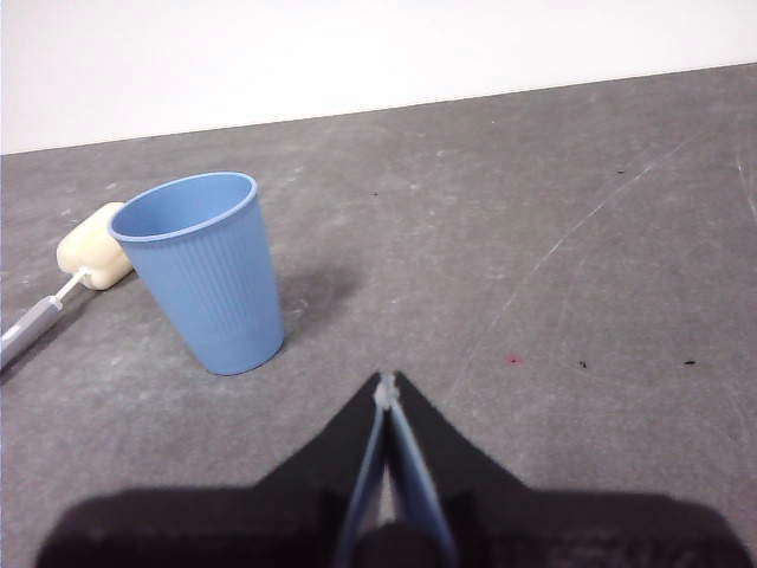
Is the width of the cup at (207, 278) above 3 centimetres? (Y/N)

Y.

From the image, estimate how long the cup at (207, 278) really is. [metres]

Roughly 0.122 metres at its longest.

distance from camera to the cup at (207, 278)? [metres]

Looks like 0.292 metres.

